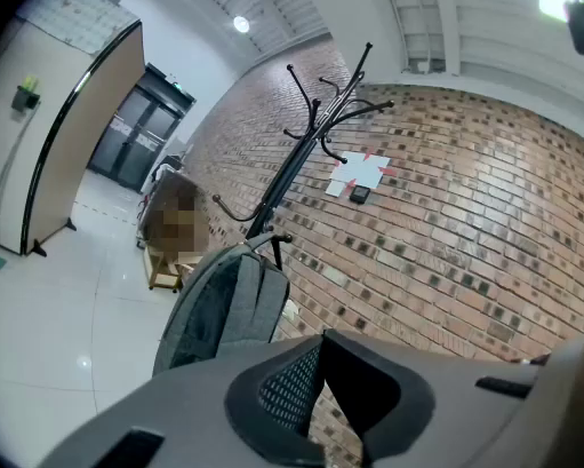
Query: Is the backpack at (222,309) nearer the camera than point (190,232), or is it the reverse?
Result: The backpack at (222,309).
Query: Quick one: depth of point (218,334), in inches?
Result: 12.0 inches.
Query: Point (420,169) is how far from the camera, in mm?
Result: 664 millimetres.
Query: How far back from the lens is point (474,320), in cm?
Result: 35.9 centimetres.
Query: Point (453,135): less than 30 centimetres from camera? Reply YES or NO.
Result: NO.
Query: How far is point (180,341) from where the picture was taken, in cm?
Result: 27.3 centimetres.
